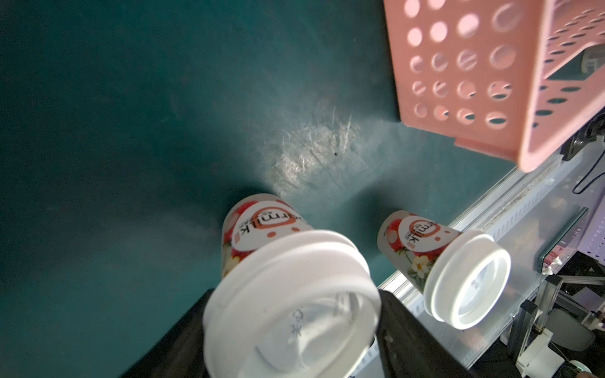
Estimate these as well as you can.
Work out how far the lid located at (281, 261) is from the camera's viewpoint. Write n/a for anything that's not in the picture.
68 mm.
